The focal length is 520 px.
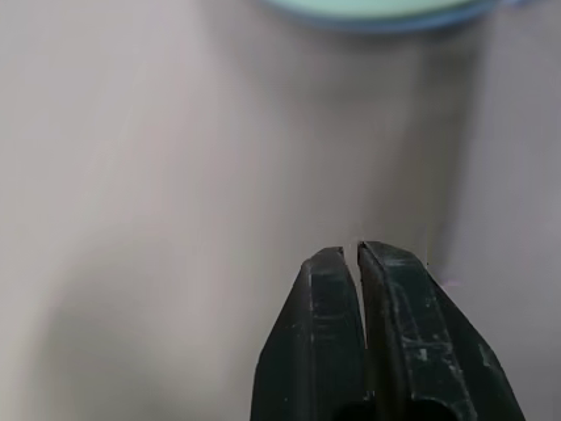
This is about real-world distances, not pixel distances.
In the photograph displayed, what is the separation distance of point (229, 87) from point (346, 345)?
17.1 cm

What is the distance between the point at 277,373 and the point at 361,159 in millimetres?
123

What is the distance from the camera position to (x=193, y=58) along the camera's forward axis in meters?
0.234

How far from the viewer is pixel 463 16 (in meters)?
0.156

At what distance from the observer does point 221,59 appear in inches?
8.83

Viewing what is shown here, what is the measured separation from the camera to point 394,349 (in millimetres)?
68

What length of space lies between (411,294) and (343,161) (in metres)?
0.113

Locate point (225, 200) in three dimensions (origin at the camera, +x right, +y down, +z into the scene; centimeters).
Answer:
(-2.2, -0.4, 21.1)

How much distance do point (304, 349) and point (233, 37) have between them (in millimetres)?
183

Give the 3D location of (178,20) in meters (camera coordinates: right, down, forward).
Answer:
(-0.048, -0.090, 0.243)

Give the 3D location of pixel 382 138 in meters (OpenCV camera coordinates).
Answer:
(0.035, -0.025, 0.175)

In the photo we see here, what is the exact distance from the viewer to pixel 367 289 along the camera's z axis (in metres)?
0.087

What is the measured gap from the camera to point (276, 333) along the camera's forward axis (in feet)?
0.238

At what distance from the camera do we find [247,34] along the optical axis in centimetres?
21.9

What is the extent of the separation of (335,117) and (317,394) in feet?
0.460

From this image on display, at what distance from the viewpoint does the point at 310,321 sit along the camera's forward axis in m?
0.070

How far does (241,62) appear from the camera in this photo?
218 millimetres

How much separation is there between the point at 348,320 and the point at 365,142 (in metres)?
0.117
